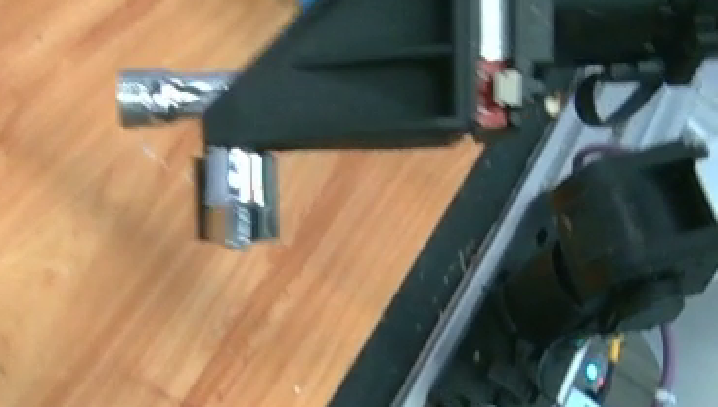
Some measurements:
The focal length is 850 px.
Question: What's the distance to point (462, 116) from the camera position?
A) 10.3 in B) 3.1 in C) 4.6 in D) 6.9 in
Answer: A

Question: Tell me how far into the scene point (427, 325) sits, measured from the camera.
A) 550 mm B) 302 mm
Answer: A

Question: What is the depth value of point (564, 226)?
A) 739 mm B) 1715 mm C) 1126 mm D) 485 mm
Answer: D

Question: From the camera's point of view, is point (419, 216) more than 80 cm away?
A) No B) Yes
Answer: A

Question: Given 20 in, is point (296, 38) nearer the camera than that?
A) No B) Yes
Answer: B

